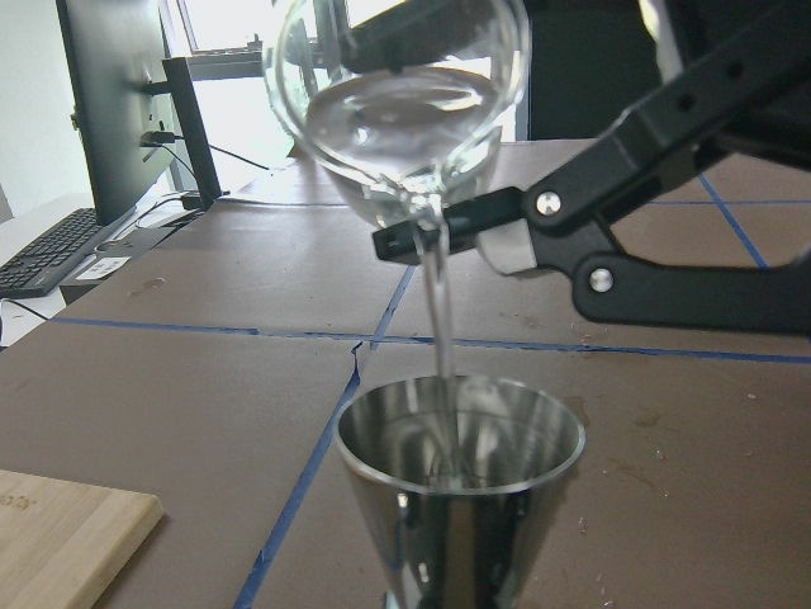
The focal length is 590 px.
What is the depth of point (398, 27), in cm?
13.0
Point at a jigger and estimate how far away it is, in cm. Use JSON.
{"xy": [458, 538], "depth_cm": 14.5}
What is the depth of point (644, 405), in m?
0.467
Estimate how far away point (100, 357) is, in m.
0.603
